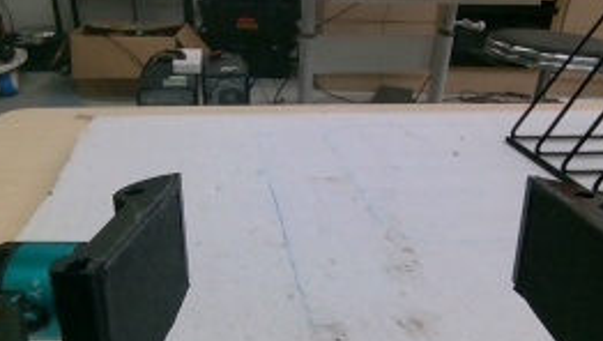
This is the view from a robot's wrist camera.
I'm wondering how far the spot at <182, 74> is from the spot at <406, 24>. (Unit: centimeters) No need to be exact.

around 120 cm

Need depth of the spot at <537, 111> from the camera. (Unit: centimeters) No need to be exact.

around 47 cm

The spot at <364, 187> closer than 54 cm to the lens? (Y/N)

Y

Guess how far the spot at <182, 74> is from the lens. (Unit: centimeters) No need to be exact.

around 155 cm

